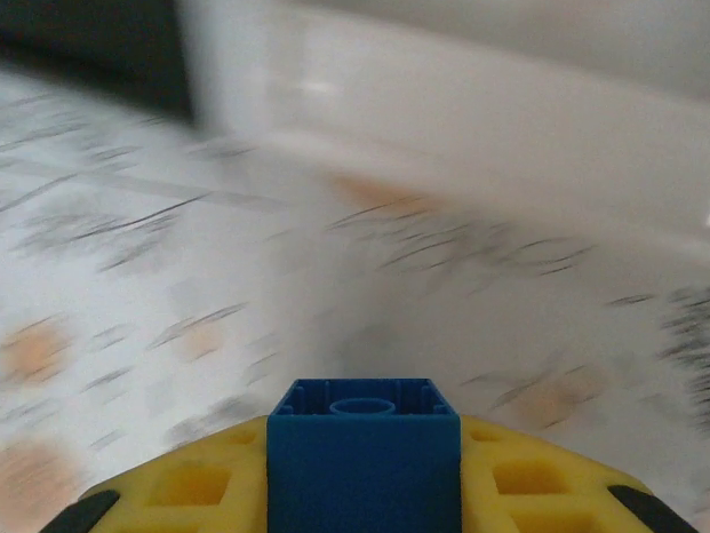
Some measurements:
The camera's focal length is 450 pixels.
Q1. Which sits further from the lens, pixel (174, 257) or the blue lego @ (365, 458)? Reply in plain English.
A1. Pixel (174, 257) lies farther out.

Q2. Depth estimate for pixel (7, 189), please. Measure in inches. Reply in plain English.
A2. 5.1 in.

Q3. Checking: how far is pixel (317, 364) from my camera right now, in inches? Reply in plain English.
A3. 4.5 in or so.

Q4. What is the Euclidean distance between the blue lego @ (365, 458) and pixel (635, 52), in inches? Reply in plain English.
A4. approx 4.6 in

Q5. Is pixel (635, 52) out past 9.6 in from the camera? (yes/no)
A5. No

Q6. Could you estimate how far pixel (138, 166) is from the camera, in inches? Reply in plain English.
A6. 4.9 in, roughly.

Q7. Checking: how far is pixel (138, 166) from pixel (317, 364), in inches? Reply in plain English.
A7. Around 2.9 in.

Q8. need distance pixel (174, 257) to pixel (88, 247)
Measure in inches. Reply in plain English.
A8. Estimated: 1.0 in.

